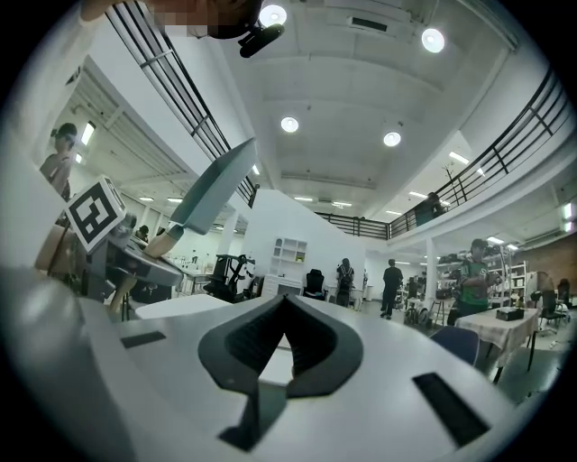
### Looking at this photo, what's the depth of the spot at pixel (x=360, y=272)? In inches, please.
150.4 inches.

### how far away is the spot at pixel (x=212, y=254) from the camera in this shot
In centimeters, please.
686.9 centimeters.

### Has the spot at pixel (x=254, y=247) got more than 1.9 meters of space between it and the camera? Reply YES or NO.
YES.

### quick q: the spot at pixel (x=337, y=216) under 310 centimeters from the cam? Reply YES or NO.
NO.

